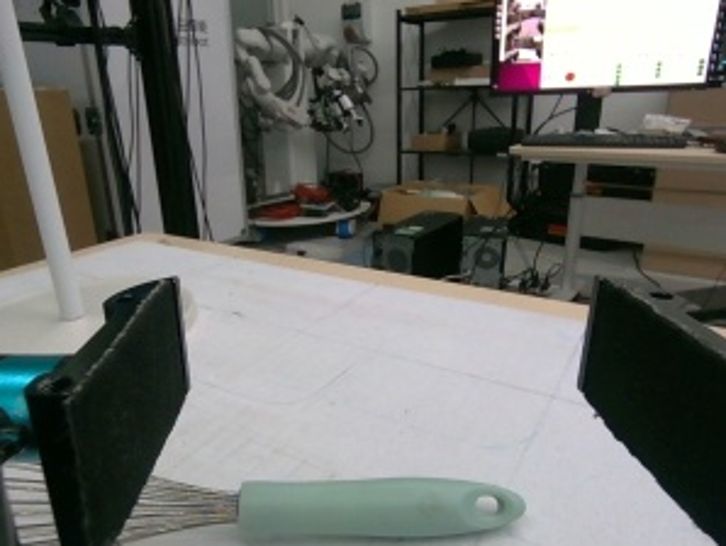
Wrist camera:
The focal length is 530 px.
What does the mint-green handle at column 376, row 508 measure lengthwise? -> Around 12.4 cm long.
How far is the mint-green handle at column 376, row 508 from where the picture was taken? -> 22.4 cm.
